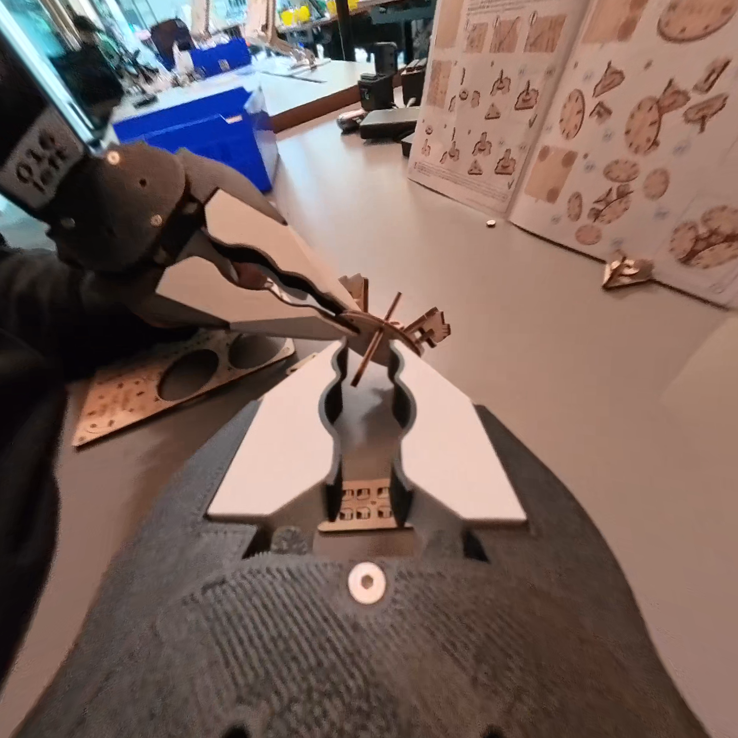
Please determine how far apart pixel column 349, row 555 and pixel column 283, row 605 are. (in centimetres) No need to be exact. 12 centimetres.
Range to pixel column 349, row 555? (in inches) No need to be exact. 6 inches.
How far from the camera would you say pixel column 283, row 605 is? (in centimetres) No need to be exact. 5 centimetres.
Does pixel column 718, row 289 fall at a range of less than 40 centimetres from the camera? Yes.
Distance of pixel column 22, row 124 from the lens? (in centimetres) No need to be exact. 12 centimetres.
